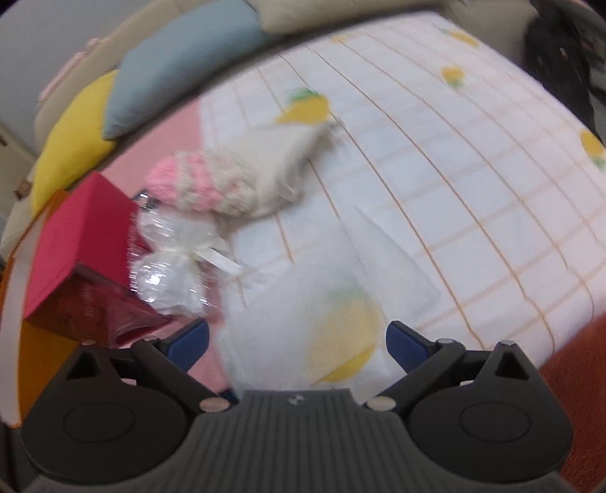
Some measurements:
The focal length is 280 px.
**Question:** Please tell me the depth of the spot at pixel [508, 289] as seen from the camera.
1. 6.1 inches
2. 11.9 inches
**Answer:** 1

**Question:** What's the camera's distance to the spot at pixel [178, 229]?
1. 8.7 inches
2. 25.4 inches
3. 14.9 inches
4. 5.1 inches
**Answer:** 1

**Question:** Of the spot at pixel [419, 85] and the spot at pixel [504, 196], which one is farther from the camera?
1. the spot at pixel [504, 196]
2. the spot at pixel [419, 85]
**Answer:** 2

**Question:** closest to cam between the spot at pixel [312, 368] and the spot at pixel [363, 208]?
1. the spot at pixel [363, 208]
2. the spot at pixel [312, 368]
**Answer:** 2

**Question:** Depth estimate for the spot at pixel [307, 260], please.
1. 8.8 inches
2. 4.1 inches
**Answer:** 1

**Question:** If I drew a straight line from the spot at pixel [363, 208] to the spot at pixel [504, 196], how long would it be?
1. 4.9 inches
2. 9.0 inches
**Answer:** 1

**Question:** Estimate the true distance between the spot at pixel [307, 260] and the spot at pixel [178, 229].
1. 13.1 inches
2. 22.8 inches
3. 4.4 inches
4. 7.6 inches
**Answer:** 3

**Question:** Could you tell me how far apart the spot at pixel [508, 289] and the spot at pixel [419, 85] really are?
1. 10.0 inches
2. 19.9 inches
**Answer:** 1

